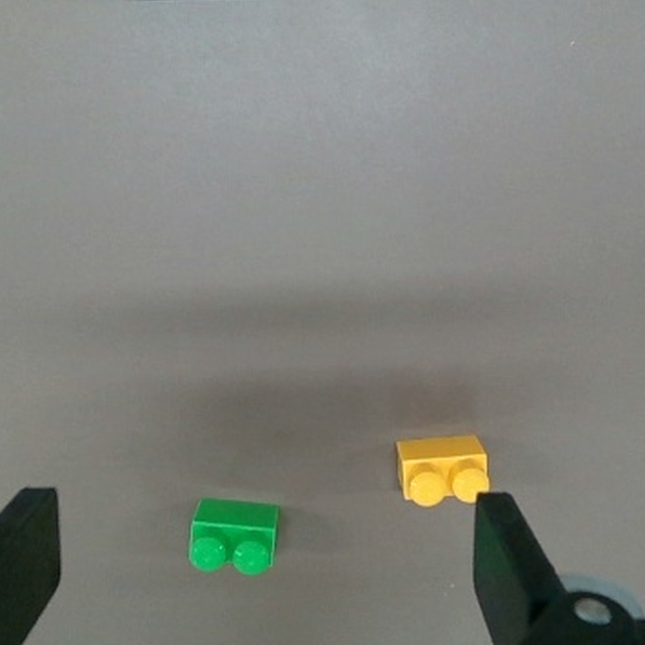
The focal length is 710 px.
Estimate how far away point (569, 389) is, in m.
0.545
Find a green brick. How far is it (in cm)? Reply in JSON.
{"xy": [235, 535], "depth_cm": 51.7}
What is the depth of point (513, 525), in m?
0.131
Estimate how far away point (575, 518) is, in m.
0.559
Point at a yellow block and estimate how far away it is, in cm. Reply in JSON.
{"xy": [442, 469], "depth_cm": 50.9}
